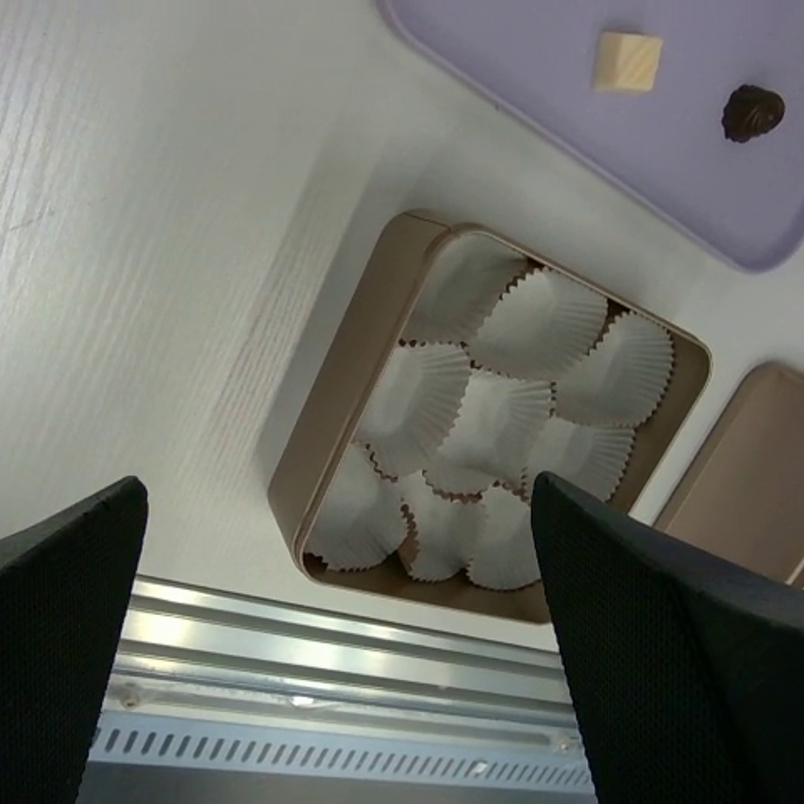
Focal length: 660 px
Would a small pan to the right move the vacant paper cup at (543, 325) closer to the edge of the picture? no
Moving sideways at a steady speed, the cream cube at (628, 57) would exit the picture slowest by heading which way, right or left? left
